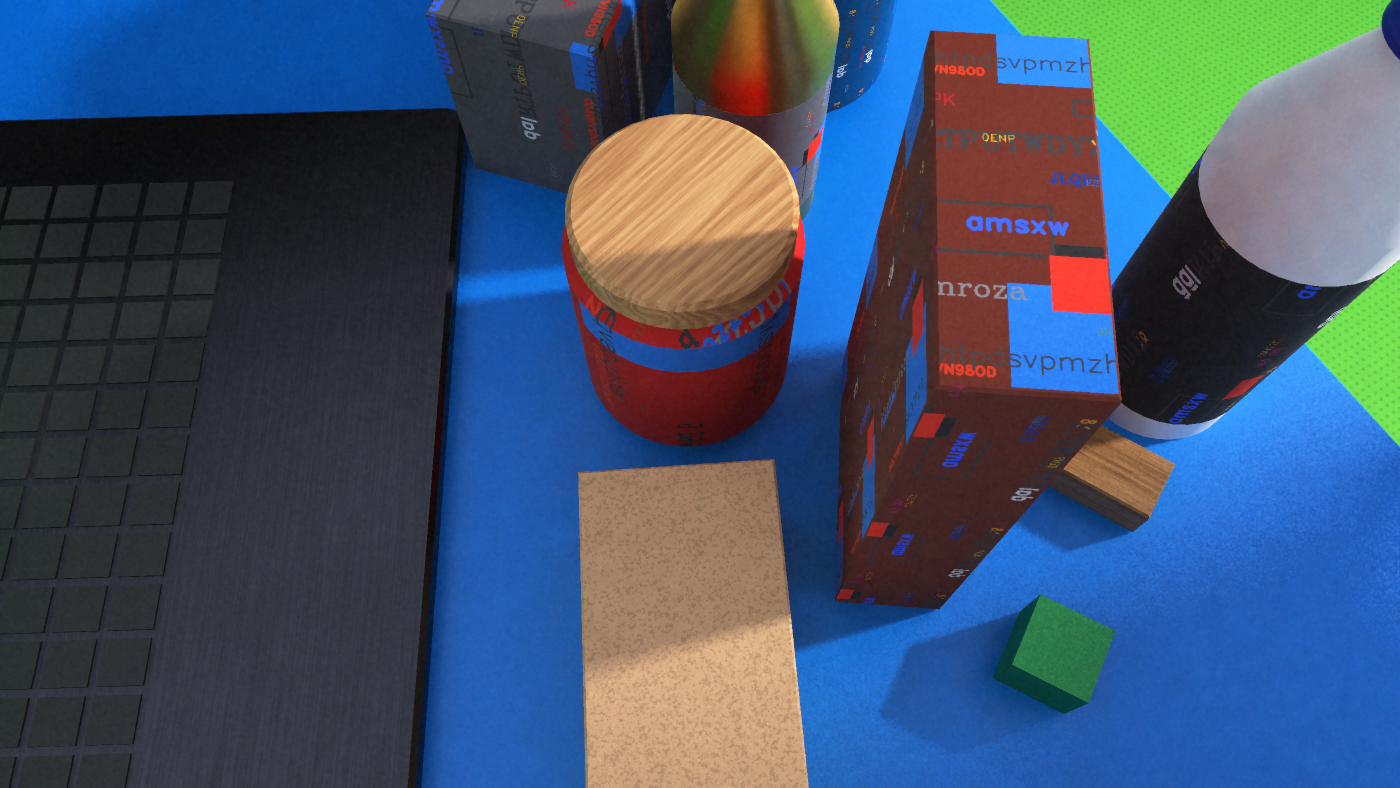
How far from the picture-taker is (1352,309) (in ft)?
4.496

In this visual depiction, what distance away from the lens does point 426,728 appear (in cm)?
36.8

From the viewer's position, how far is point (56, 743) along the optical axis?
0.355 meters

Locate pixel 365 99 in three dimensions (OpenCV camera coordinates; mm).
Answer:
(-150, -132, 480)

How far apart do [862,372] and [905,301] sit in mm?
85

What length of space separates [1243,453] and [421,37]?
395 millimetres

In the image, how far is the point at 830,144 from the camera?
46.8 cm

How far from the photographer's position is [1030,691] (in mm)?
365

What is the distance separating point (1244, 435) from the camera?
1.347 ft

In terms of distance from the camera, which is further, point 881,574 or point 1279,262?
point 881,574

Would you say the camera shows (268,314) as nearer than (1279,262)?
No

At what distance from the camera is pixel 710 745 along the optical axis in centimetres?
30.5

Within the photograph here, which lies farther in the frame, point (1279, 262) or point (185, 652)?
point (185, 652)

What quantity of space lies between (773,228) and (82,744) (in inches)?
11.19

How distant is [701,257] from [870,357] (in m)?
0.061

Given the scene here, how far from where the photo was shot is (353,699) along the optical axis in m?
0.361

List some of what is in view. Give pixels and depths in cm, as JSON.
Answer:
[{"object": "box", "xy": [975, 317], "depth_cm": 22.1}]

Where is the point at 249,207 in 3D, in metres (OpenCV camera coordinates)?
(-0.187, -0.077, 0.442)
